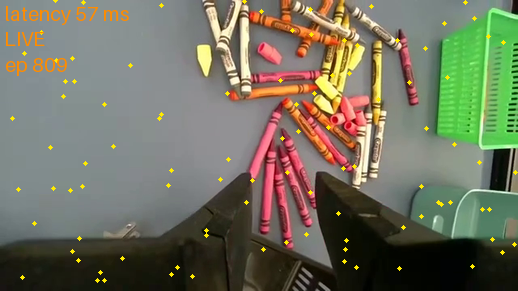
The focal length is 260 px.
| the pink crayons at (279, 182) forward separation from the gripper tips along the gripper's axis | 0.13 meters |
